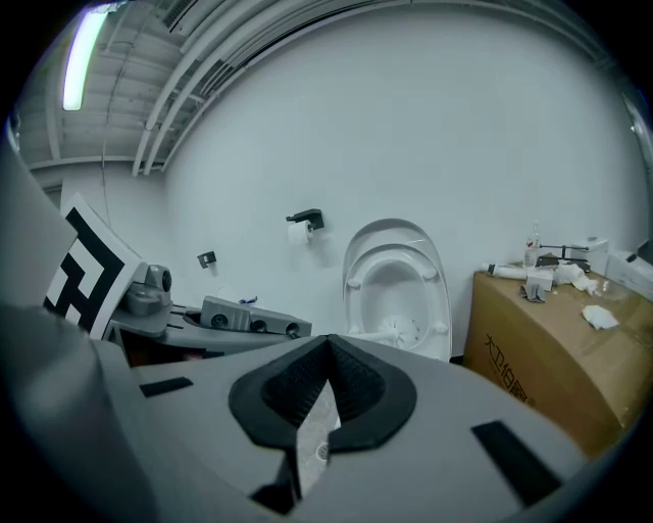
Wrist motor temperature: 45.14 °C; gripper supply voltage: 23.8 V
> Let me know whether point (x=284, y=349) is farther from the camera than 5.6 cm. Answer in JSON.
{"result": true}
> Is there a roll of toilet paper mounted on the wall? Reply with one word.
Yes
> Is the point near (x=405, y=329) in excess of 100 cm from the lens? Answer in JSON.
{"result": false}
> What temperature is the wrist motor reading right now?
45.14 °C
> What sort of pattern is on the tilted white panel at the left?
It has a bold black, blocky geometric pattern, like a visual marker.
> how far between point (x=367, y=225) and the point near (x=405, y=329)
Use cm. Roughly is fine. Answer in JSON.
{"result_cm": 41}
> Which is at a greater distance from the camera, point (x=253, y=281) or point (x=319, y=145)? Answer in JSON.
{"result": "point (x=253, y=281)"}
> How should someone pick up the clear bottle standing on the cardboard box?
Gently, keeping it upright
